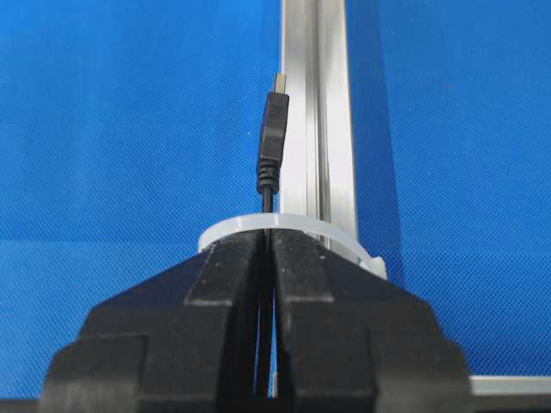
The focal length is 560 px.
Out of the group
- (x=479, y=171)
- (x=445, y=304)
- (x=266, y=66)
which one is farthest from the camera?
(x=266, y=66)

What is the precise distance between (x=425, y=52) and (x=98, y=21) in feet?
0.550

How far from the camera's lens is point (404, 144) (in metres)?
0.253

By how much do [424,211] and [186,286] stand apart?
0.166m

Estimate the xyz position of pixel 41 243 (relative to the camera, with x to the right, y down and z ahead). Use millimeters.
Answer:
(-94, 12, 229)

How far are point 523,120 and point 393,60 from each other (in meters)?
0.067

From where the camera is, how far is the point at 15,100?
0.265 meters

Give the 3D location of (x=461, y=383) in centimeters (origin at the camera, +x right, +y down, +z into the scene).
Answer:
(2.2, 2.0, 6.5)

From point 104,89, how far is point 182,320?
0.217 metres

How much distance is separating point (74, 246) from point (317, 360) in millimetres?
181

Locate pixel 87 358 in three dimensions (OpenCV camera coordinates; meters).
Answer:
(-0.022, 0.018, 0.068)

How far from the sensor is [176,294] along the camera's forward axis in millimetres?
87

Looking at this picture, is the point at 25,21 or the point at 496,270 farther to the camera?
the point at 25,21

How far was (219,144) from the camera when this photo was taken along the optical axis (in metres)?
0.253

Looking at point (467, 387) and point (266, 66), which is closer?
point (467, 387)

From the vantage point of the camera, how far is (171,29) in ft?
0.938

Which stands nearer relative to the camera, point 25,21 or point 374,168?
point 374,168

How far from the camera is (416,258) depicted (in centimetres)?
22.6

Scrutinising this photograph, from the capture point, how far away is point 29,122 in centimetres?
25.9

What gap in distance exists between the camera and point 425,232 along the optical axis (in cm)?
23.2

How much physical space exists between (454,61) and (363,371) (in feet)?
0.794

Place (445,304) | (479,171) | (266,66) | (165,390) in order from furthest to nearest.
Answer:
(266,66) → (479,171) → (445,304) → (165,390)

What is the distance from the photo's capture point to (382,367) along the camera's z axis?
0.067 m
